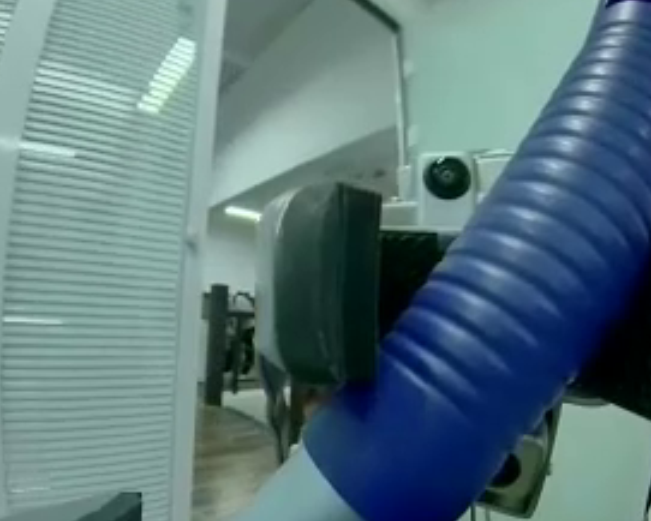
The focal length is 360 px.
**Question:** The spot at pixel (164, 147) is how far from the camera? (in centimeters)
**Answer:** 82.9 centimeters

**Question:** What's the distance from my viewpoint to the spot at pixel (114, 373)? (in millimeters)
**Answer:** 684 millimeters

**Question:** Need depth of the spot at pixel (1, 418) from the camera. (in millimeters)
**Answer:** 493 millimeters

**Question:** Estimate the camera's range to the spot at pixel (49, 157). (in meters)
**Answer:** 0.630 meters

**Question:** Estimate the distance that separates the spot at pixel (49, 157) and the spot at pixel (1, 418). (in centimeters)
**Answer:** 57.8 centimeters

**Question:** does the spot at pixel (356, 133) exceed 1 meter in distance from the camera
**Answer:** Yes

